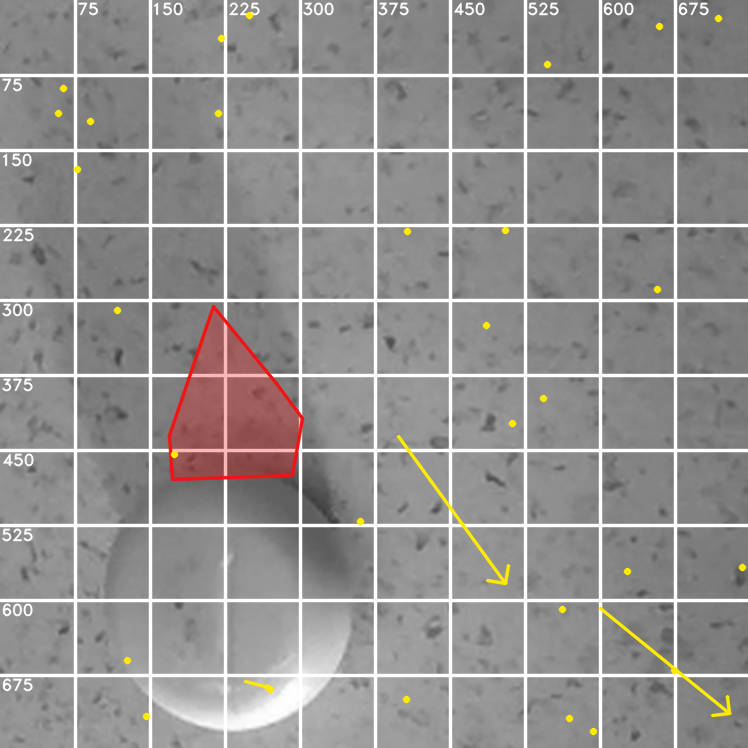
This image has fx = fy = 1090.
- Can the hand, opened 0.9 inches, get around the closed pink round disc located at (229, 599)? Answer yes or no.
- no
